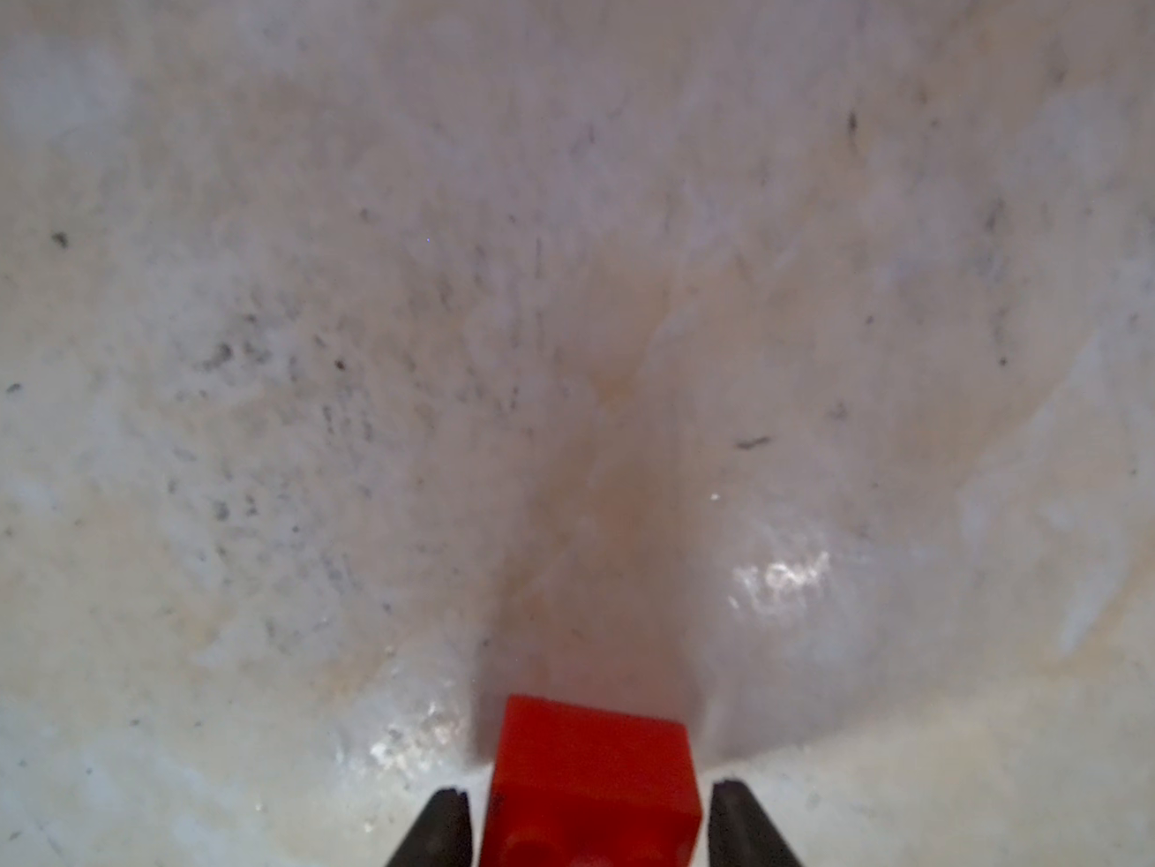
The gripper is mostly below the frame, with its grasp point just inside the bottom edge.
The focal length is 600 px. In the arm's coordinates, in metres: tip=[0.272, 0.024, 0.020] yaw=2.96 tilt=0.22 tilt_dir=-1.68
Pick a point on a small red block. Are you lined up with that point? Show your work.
Small red block: pixel (593, 768)
Going straight down, the gripper lands at: (585, 840)
Gap right in the image: about 0.002 m
Gap up in the image: about 0.014 m
Image right, in the arm's axes = (cos(yaw), sin(yaw)) = (cos(2.96), sin(2.96)) = (-0.984, 0.181)
Image up, in the arm's axes = (-sin(yaw), cos(yaw)) = (-0.181, -0.984)
Move = gap right * image right + gap up * image up = 0.002 * (-0.984, 0.181) + 0.014 * (-0.181, -0.984) = (-0.005, -0.013) m
New position = tip + move = (0.272, 0.024) + (-0.005, -0.013) = (0.267, 0.011) m
Length of the move = sqrt((-0.005)^2 + (-0.013)^2) = 0.014 m
Lined up (within 0.02 m)? 0.014 < 0.02, so yes
